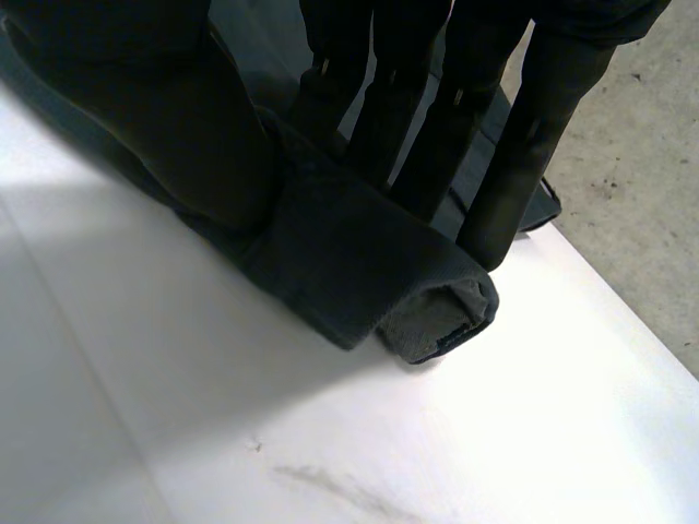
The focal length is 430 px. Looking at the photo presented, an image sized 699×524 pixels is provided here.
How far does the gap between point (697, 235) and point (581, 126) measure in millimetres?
171

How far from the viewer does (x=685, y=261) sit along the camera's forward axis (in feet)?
1.53

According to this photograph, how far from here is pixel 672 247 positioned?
47.1cm

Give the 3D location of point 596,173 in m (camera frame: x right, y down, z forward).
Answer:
(0.293, -0.100, 0.499)

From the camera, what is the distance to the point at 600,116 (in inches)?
19.25

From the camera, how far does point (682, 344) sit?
0.48 metres

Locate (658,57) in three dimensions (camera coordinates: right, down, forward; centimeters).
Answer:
(33.3, -21.5, 45.4)

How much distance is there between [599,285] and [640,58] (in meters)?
0.25

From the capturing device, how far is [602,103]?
48.6 centimetres

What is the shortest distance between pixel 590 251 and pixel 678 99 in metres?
0.18

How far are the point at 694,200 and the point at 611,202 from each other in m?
0.08

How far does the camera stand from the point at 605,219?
1.643 ft

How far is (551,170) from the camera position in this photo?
52.3 cm

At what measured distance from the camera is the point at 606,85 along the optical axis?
481 mm

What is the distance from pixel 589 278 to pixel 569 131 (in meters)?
0.18

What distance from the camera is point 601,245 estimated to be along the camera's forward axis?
506mm

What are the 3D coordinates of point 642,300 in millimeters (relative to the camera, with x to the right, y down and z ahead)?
(343, 49, 493)
